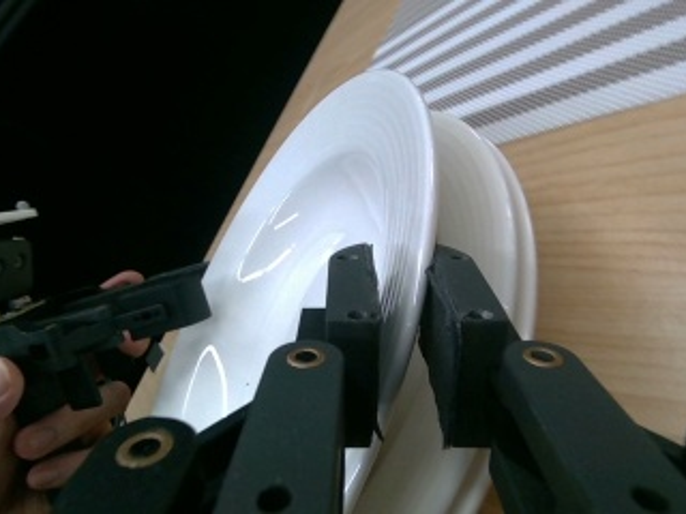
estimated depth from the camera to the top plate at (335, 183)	210 millimeters.
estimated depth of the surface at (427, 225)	95 millimeters.
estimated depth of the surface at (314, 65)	562 millimeters.
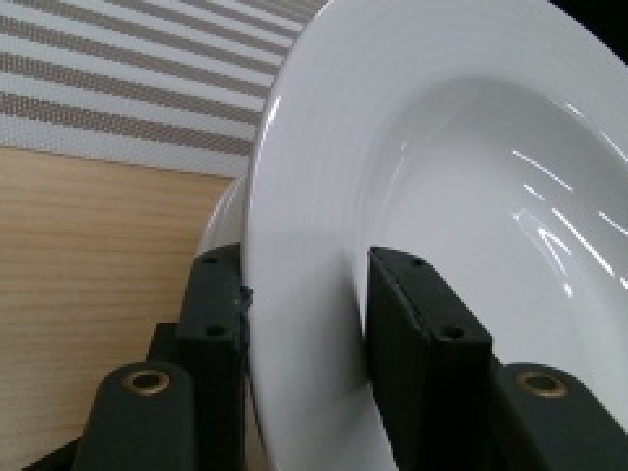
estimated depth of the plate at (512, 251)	188 millimeters.
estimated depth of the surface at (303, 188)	101 millimeters.
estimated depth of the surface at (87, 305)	156 millimeters.
